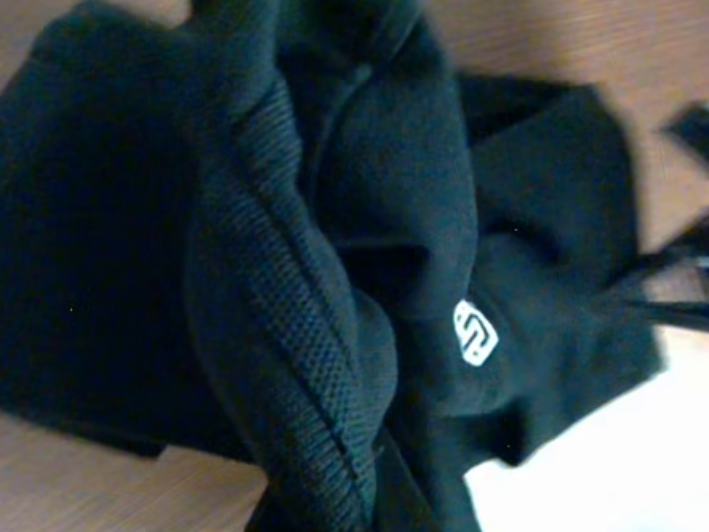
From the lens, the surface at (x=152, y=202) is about 17.3 cm away.
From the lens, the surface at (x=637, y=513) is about 33.5 cm away.
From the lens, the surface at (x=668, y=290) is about 29.5 cm away.
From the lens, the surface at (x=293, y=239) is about 7.9 cm away.
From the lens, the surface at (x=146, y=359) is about 17.2 cm away.
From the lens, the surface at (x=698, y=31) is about 42.3 cm away.
